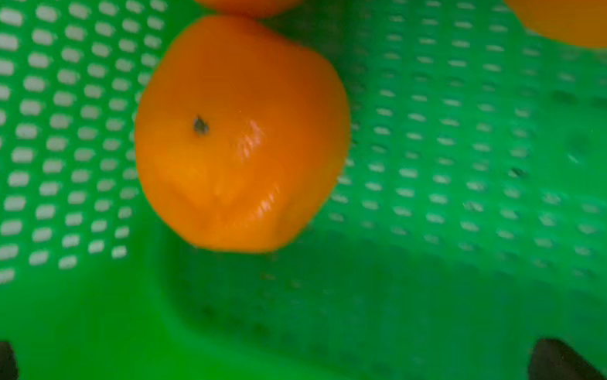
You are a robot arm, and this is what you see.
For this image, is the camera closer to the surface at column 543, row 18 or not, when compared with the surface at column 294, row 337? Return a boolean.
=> True
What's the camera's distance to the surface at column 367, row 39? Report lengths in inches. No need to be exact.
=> Depth: 8in.
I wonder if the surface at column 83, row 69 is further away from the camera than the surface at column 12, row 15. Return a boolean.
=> True
